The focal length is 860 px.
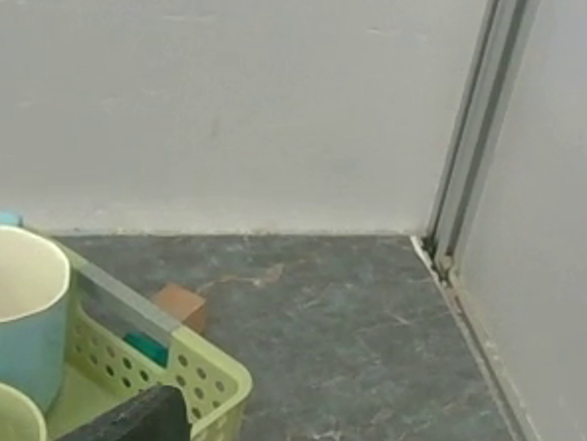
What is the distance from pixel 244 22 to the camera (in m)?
0.671

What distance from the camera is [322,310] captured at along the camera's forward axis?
66.9 cm

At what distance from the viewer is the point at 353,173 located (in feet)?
2.476

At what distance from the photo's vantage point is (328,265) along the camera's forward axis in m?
0.719

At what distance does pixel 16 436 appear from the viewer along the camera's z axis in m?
0.459

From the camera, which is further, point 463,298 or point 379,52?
point 463,298

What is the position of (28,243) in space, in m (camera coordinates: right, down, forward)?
(-0.146, 0.014, 0.515)

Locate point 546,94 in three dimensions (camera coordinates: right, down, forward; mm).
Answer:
(190, -95, 634)

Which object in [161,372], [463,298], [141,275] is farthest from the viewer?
[463,298]

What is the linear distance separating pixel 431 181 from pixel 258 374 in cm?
26.6

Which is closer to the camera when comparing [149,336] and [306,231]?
[149,336]

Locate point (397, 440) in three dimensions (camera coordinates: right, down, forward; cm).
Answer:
(7.0, 14.7, 56.4)

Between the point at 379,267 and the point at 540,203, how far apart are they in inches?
5.99

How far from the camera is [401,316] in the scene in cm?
67.5

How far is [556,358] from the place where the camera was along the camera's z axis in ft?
2.007

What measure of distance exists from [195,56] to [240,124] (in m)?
0.065

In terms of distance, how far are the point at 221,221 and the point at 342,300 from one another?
0.135 metres

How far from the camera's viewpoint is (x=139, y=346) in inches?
21.49

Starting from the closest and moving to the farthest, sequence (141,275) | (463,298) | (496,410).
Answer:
(496,410) → (141,275) → (463,298)

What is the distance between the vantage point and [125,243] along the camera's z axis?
0.712m

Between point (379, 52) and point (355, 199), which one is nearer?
point (379, 52)

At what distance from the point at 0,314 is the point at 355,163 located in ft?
1.129

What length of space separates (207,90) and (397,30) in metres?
0.156
